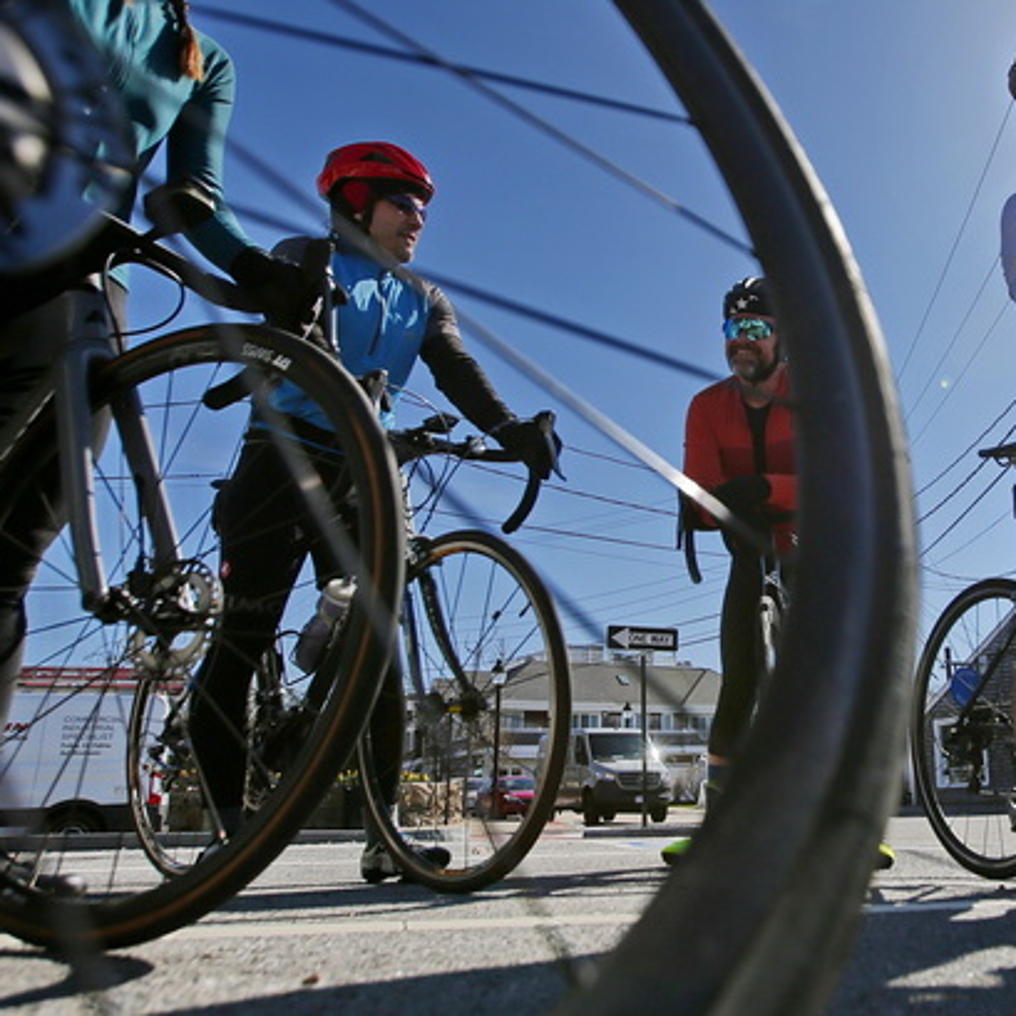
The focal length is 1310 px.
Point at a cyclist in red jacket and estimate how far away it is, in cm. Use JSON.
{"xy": [756, 508], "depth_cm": 331.5}
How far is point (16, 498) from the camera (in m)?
1.960
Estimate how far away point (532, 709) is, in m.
3.078
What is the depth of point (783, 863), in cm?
94.2
